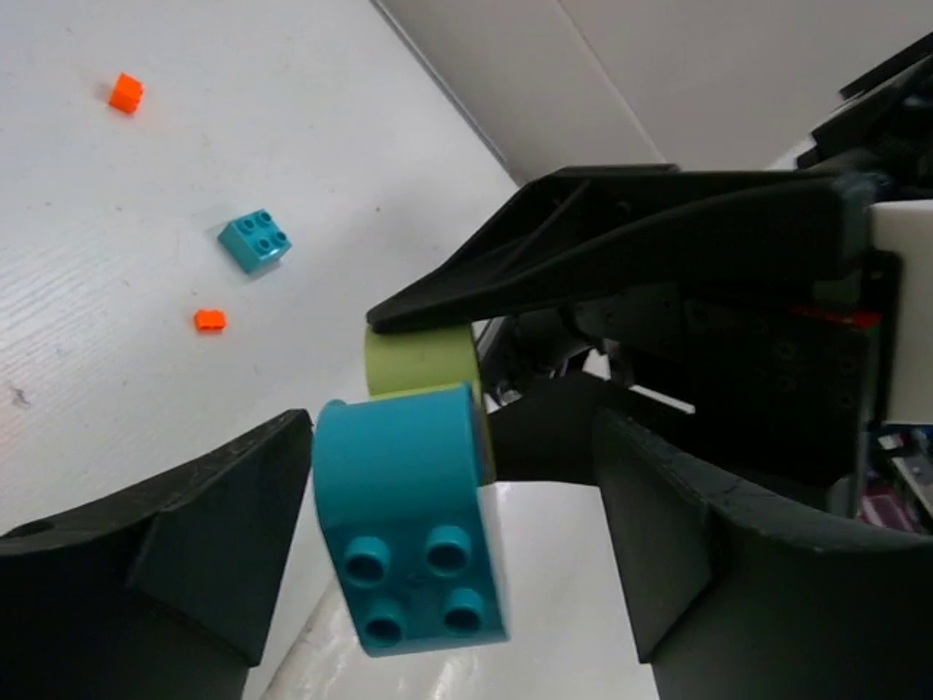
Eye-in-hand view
Question: Is the small teal brick at column 254, row 241 less or more of a hazard to an arm working on the right side of the view than to one on the left?
[A] more
[B] less
Answer: B

Question: If the camera photo were rotated 180 degrees, which side of the teal studded brick at column 413, row 525 would the small teal brick at column 254, row 241 appear on: right or left?
[A] left
[B] right
Answer: B

Question: Moving straight from the camera at a steady speed, which of the teal studded brick at column 413, row 525 or the lime green brick at column 417, row 362 would be reached sooner?
[A] the lime green brick
[B] the teal studded brick
Answer: B

Question: Moving at the same steady speed straight from the camera, which could the gripper reach first, the lime green brick at column 417, row 362 or the teal studded brick at column 413, row 525?
[A] the teal studded brick
[B] the lime green brick
Answer: A

